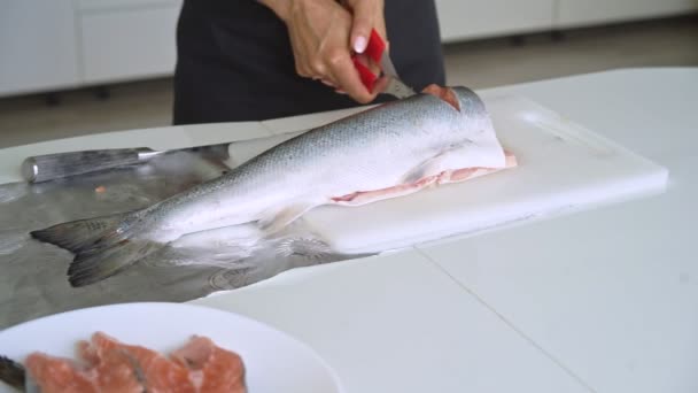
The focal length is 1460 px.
So which is further, pixel (404, 329) or pixel (431, 147)?
[a] pixel (431, 147) [b] pixel (404, 329)
a
Let me check the distance from pixel (594, 174) to the raw salmon fish @ (303, 178).
[a] 0.30 m [b] 0.51 m [c] 0.18 m [d] 0.11 m
a
How far into the scene is the knife @ (102, 161), counting from the camera?
[a] 3.08 m [b] 1.49 m
b
Tell me how far into the scene the raw salmon fish @ (303, 178) sits, measured from the camera.
[a] 1.40 m [b] 2.14 m
a
